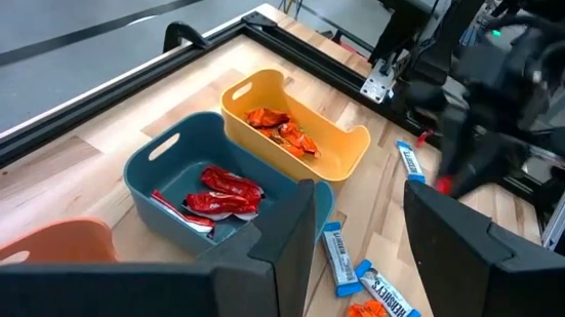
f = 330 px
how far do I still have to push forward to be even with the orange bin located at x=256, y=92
41.5 centimeters.
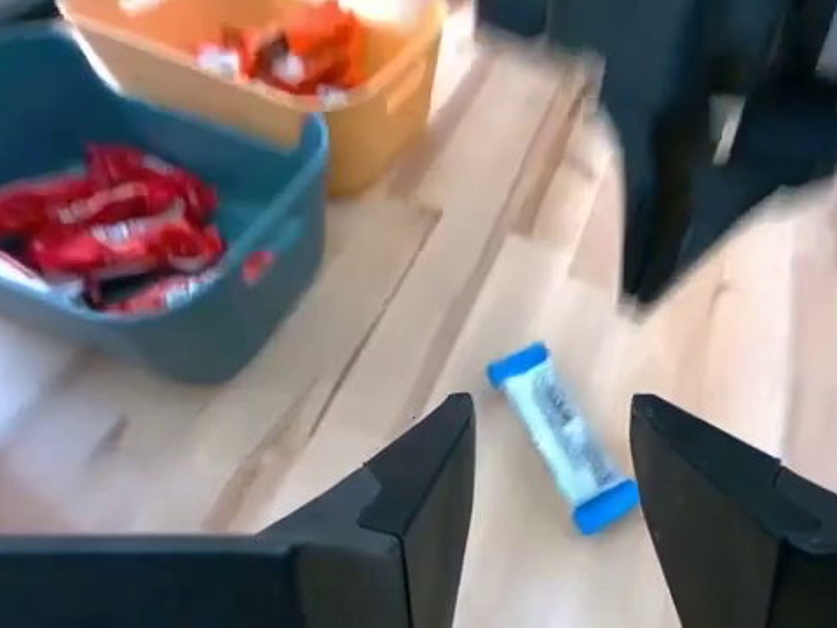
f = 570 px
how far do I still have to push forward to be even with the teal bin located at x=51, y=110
24.6 centimeters.
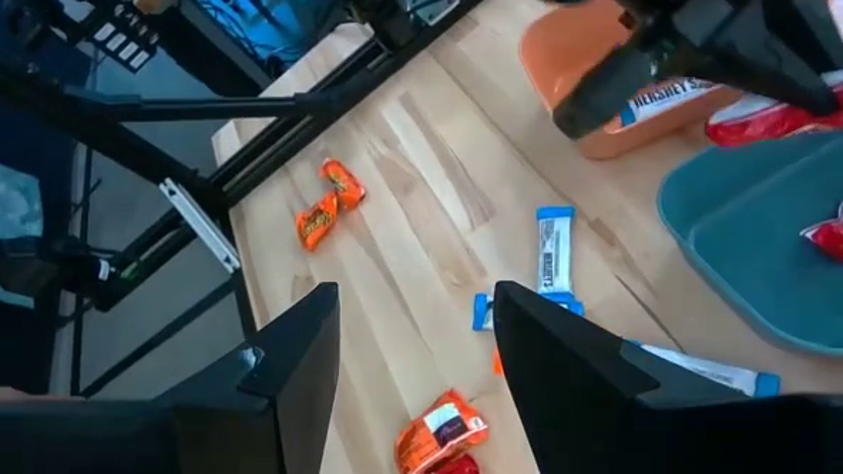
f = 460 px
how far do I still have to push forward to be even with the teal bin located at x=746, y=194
24.7 centimeters.
